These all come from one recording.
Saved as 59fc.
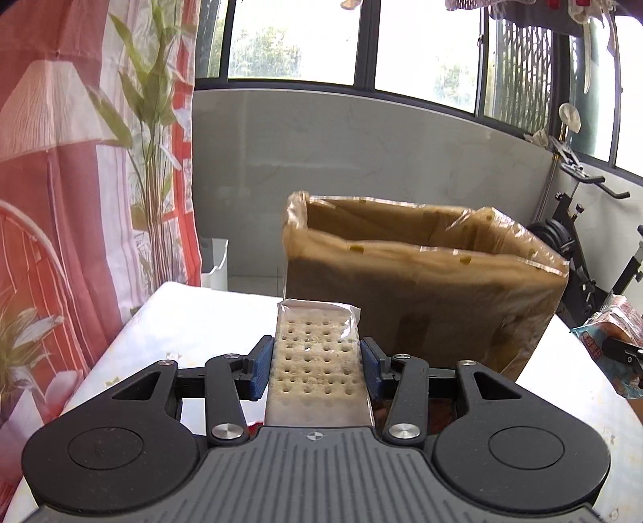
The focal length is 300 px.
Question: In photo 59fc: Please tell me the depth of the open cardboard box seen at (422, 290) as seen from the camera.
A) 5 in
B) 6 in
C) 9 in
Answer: C)

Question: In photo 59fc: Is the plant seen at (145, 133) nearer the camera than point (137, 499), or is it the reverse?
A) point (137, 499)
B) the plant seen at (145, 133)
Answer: A)

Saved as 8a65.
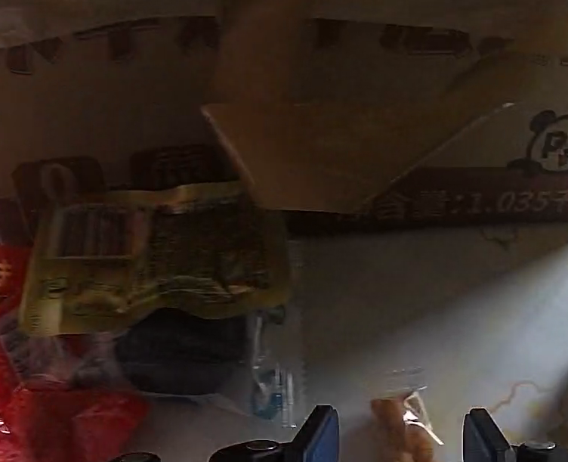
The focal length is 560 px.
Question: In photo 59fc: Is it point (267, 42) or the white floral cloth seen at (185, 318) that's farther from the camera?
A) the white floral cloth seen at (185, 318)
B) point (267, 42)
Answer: B)

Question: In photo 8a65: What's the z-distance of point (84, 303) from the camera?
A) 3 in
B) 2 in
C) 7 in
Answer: C)

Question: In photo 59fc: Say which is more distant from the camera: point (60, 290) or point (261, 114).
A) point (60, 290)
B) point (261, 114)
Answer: B)

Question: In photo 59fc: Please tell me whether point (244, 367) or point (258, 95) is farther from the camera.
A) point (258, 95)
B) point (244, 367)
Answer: A)

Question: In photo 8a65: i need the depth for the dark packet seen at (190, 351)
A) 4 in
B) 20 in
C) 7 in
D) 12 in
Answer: C)

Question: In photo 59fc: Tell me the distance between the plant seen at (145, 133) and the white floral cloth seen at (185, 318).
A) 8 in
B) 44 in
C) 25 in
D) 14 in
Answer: D)

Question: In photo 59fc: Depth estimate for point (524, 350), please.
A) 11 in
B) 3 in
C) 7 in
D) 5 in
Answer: A)

